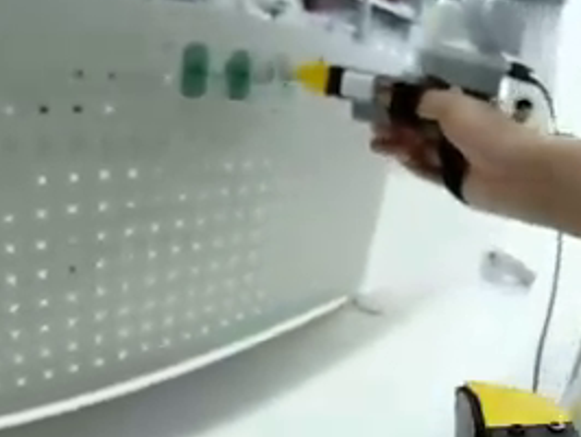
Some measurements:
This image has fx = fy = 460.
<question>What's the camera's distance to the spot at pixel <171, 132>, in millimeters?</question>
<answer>It's 369 millimeters away.</answer>
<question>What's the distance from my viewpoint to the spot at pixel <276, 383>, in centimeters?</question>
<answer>Maybe 49.6 centimeters.</answer>
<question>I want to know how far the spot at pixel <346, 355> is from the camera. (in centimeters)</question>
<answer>Roughly 57.5 centimeters from the viewpoint.</answer>
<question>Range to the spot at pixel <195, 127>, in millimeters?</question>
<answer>The camera is 386 millimeters from the spot at pixel <195, 127>.</answer>
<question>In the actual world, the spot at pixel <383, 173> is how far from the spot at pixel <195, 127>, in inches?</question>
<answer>About 14.3 inches apart.</answer>
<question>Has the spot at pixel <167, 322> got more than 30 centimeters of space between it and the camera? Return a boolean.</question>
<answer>True</answer>
